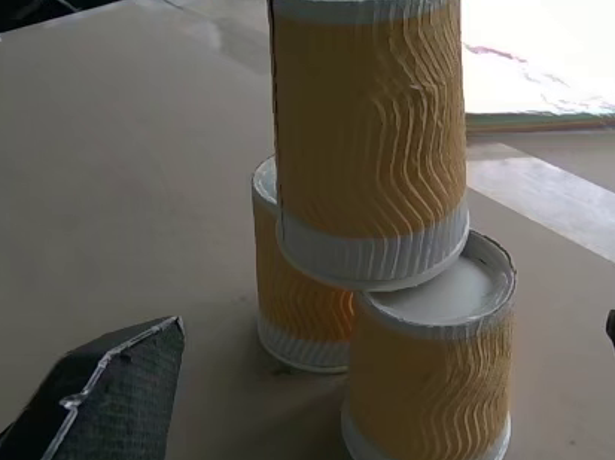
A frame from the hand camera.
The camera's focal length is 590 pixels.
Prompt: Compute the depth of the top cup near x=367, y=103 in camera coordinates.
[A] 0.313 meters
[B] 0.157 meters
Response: B

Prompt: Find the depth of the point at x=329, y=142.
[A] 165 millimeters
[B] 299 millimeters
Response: A

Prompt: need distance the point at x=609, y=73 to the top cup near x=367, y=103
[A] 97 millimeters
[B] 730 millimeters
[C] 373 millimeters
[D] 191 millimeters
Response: C

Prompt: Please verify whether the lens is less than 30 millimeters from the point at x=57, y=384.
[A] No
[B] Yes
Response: A

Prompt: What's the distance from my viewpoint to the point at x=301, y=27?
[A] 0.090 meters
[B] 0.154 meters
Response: B

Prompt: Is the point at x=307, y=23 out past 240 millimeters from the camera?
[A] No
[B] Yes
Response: A

